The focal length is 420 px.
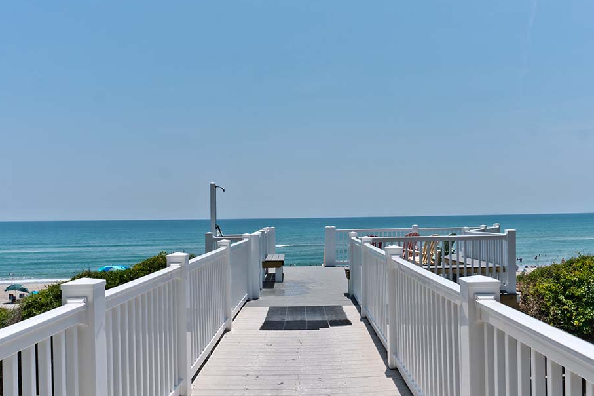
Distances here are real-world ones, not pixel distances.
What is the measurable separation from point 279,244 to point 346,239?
38.7 m

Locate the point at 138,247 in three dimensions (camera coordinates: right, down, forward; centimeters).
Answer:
(-1915, 612, 5178)

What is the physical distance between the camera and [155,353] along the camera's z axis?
10.0ft

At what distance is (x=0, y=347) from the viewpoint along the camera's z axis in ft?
4.78

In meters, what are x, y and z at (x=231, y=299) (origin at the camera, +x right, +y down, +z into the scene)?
(-0.94, 1.47, 6.06)

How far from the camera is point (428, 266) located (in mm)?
7711

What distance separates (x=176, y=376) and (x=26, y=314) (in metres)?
3.33

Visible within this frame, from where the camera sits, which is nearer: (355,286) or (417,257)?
(355,286)

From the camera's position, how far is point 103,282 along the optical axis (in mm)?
2146

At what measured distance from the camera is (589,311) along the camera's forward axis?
272 inches

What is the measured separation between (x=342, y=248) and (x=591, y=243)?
4656cm

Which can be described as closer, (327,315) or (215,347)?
(215,347)

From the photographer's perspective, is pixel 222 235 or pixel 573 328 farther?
pixel 222 235

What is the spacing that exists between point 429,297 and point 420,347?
0.57 metres

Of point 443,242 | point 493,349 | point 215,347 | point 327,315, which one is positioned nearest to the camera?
point 493,349

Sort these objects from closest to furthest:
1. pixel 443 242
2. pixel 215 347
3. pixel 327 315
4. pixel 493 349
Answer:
pixel 493 349, pixel 215 347, pixel 327 315, pixel 443 242

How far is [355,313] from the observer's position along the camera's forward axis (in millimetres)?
6722

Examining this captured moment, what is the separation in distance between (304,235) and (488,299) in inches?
2496

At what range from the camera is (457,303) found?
227 centimetres

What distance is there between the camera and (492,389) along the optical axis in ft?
6.17

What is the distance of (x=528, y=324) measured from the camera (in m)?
1.48

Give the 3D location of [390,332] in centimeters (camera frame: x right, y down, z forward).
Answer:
(96, 137, 419)

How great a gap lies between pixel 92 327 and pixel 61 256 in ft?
160
